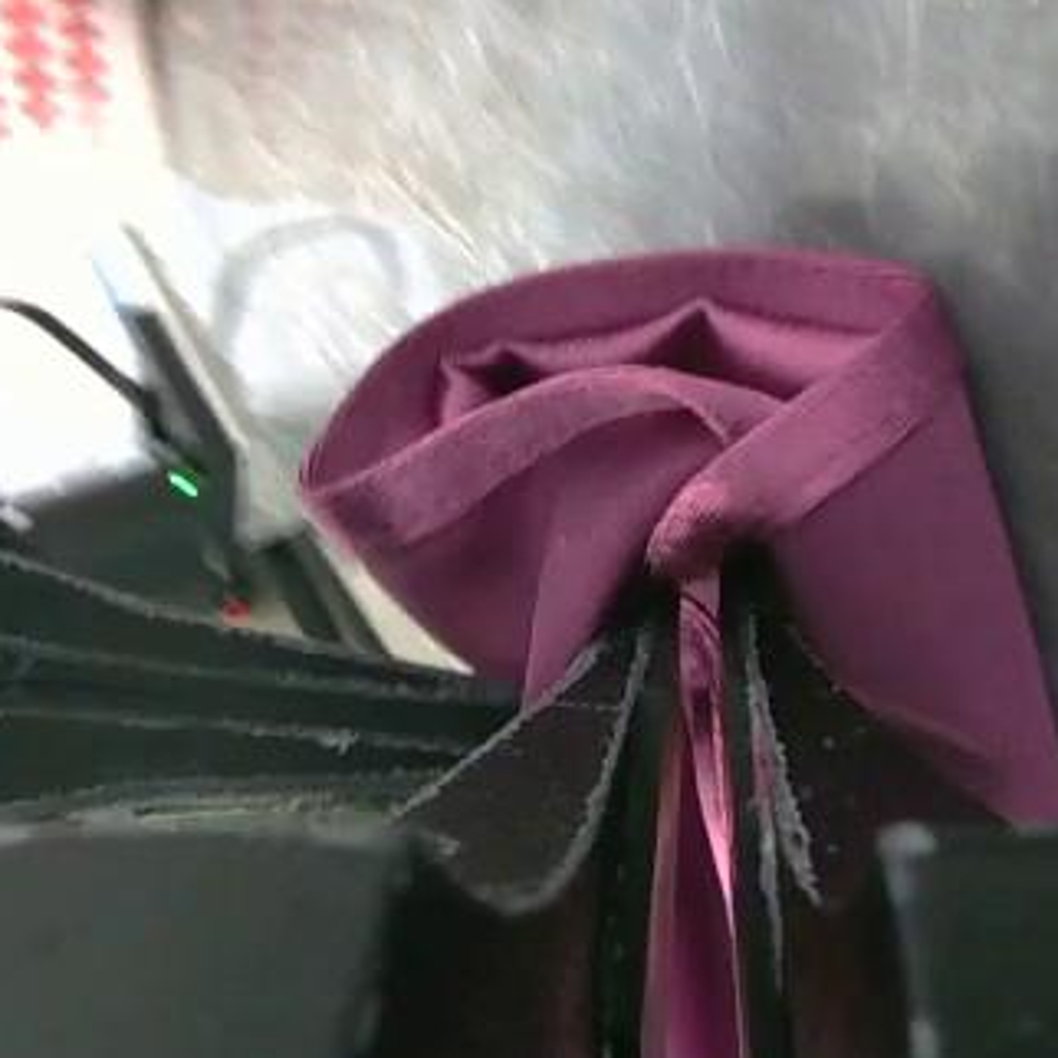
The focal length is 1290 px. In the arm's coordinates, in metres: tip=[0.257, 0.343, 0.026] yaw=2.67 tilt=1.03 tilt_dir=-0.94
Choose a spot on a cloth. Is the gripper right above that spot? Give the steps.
Cloth: at (596, 425)
Spot straight below the gripper: (810, 556)
Gap right in the image ≈ 0.000 m
Gap up in the image ≈ 0.026 m
Image right, in the arm's axes = (cos(yaw), sin(yaw)) = (cos(2.67), sin(2.67)) = (-0.891, 0.454)
Image up, in the arm's axes = (-sin(yaw), cos(yaw)) = (-0.454, -0.891)
Move = gap right · image right + gap up · image up = 0.000 · (-0.891, 0.454) + 0.026 · (-0.454, -0.891) = (-0.012, -0.023) m
New position = tip + move = (0.257, 0.343) + (-0.012, -0.023) = (0.245, 0.320) m
Distance to move = √((-0.012)² + (-0.023)²) = 0.026 m
Lined up (within 0.02 m)? 0.026 ≥ 0.02, so no
